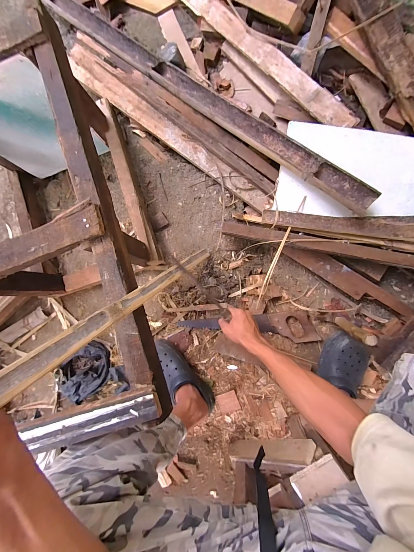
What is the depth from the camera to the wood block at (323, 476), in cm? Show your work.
Edges: (297, 494), (340, 467)
Actual span parallel to the image plane: about 10.2 cm
Apparent span = sqrt((340 - 297)^2 + (494 - 467)^2) = 51 px
Focal length: about 230 px
Depth = focal length * actual span / apparent span = 230 * 10.2 / 51 = 46.0 cm
